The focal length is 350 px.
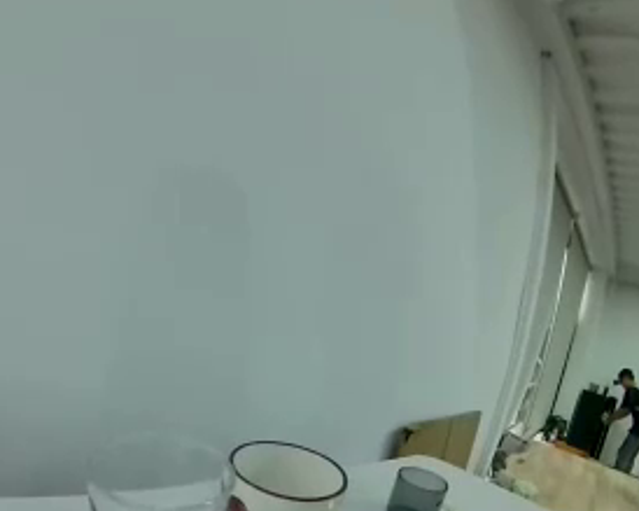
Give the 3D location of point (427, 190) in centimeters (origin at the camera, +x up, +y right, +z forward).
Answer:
(14.8, 23.8, 81.0)

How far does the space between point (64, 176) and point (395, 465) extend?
1.834 ft

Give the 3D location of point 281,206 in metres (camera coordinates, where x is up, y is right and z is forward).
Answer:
(0.072, -0.054, 0.526)

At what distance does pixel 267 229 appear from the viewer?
1.669 feet

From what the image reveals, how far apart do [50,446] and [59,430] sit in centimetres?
2.4

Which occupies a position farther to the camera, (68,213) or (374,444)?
(374,444)

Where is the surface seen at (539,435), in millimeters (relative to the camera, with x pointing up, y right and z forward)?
(-1631, 2317, 3051)

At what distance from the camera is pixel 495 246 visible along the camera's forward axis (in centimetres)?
112.1

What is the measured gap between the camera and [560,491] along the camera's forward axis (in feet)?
3.752

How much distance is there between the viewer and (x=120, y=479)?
14.2 cm

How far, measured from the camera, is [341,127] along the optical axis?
616 mm

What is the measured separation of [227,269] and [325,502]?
345 mm

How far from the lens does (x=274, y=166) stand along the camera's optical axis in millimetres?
519

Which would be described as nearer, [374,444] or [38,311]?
[38,311]

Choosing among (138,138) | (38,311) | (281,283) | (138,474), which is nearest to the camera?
(138,474)

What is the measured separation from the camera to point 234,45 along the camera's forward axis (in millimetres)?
475

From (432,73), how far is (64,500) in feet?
3.308

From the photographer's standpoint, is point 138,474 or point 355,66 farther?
point 355,66

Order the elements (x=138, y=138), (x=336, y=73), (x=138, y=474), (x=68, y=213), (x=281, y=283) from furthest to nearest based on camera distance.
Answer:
(x=336, y=73) > (x=281, y=283) > (x=138, y=138) > (x=68, y=213) > (x=138, y=474)

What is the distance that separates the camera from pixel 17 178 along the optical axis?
0.292 m

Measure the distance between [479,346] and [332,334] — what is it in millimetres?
703

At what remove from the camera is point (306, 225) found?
56.1cm

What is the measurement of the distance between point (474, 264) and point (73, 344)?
0.991m
